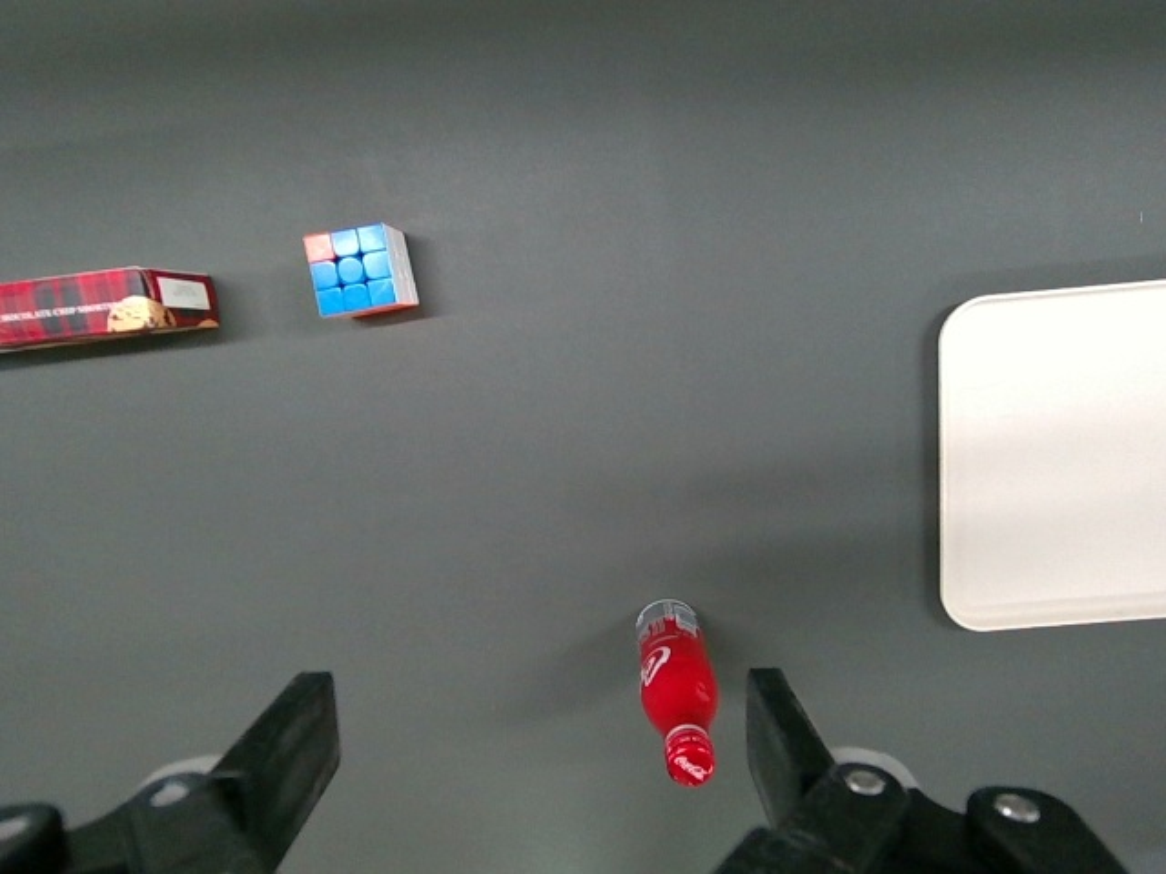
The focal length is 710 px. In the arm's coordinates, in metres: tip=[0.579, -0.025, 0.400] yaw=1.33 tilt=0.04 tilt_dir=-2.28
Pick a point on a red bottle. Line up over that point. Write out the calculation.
Red bottle: pixel (678, 683)
Spot straight below the gripper: (586, 438)
Gap right in the picture ≈ 0.061 m
Gap up in the picture ≈ -0.149 m
Picture right, in the arm's axes = (cos(yaw), sin(yaw)) = (cos(1.33), sin(1.33)) = (0.238, 0.971)
Picture up, in the arm's axes = (-sin(yaw), cos(yaw)) = (-0.971, 0.238)
Move = gap right · picture right + gap up · picture up = 0.061 · (0.238, 0.971) + (-0.149) · (-0.971, 0.238) = (0.159, 0.024) m
Goal = tip + move = (0.579, -0.025) + (0.159, 0.024) = (0.738, -0.001) m
Length of the move = √(0.159² + 0.024²) = 0.161 m
Lined up before moving (within 0.02 m)? 0.161 ≥ 0.02, so no
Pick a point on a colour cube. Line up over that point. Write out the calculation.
Colour cube: pixel (361, 274)
Spot straight below the gripper: (586, 438)
Gap right in the picture ≈ -0.150 m
Gap up in the picture ≈ 0.123 m
Picture right, in the arm's axes = (cos(yaw), sin(yaw)) = (cos(1.33), sin(1.33)) = (0.238, 0.971)
Picture up, in the arm's axes = (-sin(yaw), cos(yaw)) = (-0.971, 0.238)
Move = gap right · picture right + gap up · picture up = -0.150 · (0.238, 0.971) + 0.123 · (-0.971, 0.238) = (-0.155, -0.116) m
Goal = tip + move = (0.579, -0.025) + (-0.155, -0.116) = (0.424, -0.141) m
Length of the move = √((-0.155)² + (-0.116)²) = 0.194 m
Lined up before moving (within 0.02 m)? 0.194 ≥ 0.02, so no
